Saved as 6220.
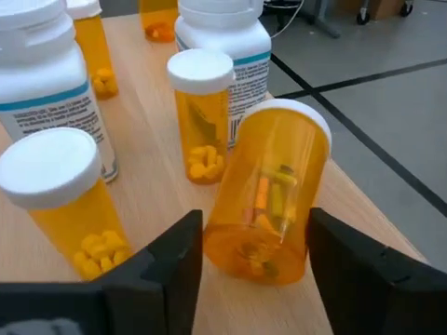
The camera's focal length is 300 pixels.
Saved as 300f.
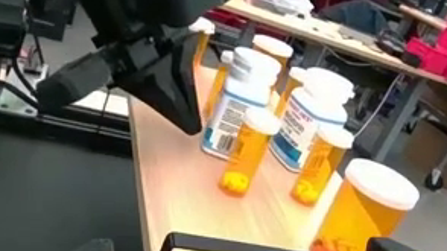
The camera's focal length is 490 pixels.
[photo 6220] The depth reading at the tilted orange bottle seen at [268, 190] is 0.096 metres.
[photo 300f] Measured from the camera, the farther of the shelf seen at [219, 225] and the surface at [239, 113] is the surface at [239, 113].
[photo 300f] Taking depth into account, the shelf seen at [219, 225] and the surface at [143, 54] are 0.137 metres apart.
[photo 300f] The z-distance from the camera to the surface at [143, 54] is 0.363 metres.
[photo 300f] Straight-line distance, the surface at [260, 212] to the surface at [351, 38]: 2.693 metres.
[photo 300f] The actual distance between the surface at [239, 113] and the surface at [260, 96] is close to 0.022 metres.
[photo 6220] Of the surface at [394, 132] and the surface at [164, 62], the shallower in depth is the surface at [164, 62].
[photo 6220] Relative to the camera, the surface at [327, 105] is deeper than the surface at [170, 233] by 1.820 metres.
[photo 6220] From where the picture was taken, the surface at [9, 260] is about 0.124 metres away.
